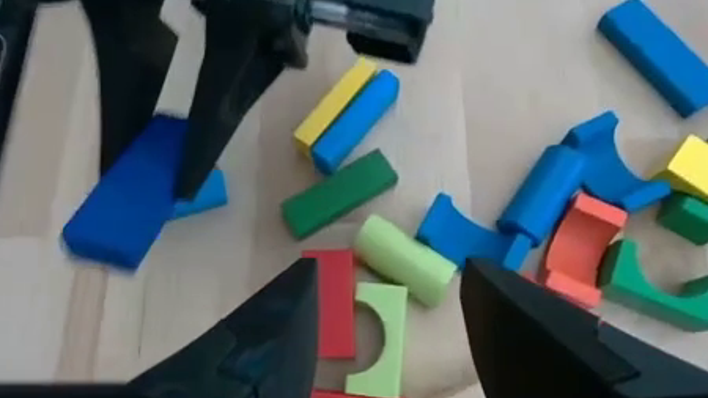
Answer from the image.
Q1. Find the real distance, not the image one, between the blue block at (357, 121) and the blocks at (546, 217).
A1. 129 mm.

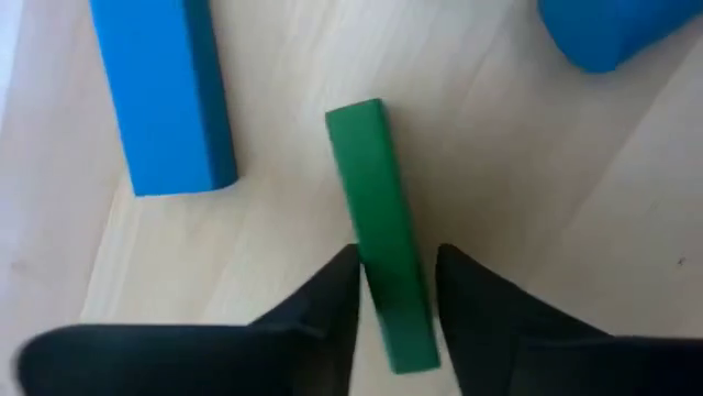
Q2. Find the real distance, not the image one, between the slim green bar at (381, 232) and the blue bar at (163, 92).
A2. 72 mm.

